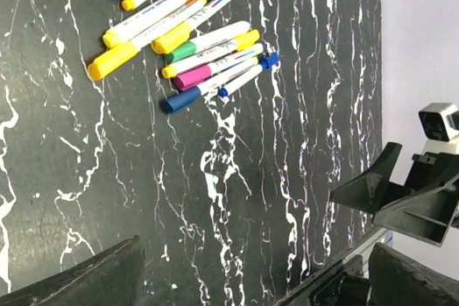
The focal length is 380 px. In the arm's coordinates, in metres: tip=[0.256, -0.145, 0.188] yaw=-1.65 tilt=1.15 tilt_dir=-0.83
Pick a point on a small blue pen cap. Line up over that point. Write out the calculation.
Small blue pen cap: at (271, 60)
Where the gripper would land: (33, 203)
Gap right in the picture: about 0.263 m
Gap up in the picture: about 0.130 m
Picture right, in the arm's axes = (cos(yaw), sin(yaw)) = (cos(-1.65), sin(-1.65)) = (-0.079, -0.997)
Picture up, in the arm's axes = (-sin(yaw), cos(yaw)) = (0.997, -0.079)
Move = gap right * picture right + gap up * picture up = 0.263 * (-0.079, -0.997) + 0.130 * (0.997, -0.079) = (0.109, -0.272) m
Target = tip + move = (0.256, -0.145) + (0.109, -0.272) = (0.365, -0.417) m
Distance to move = sqrt(0.109^2 + (-0.272)^2) = 0.293 m
Lined up already (within 0.02 m)? 0.293 >= 0.02, so no
